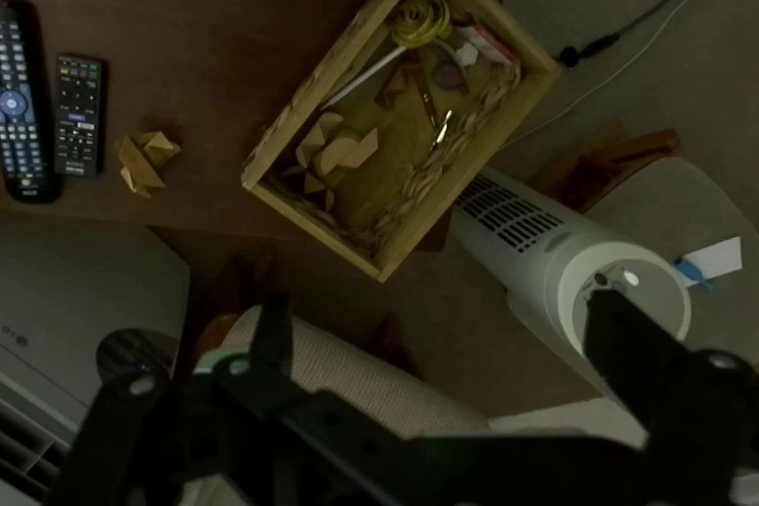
**Question:** Drag the shorter remote at 78,160 horizontally toward the nearest side edge of the frame. Which of its sides is at the back, left or right?
**Answer:** Right.

**Question:** After turning this image 90 degrees to the right, is the shorter remote at 78,160 in the bottom or top half?
**Answer:** Top.

